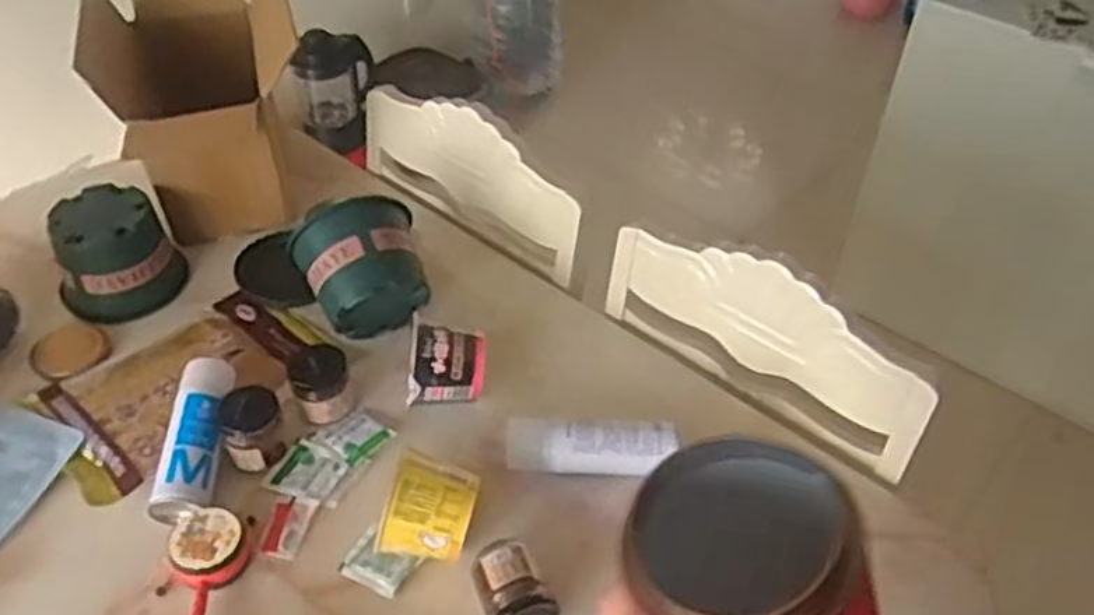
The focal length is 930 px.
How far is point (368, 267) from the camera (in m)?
0.972
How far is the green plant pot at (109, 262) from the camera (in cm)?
109.6
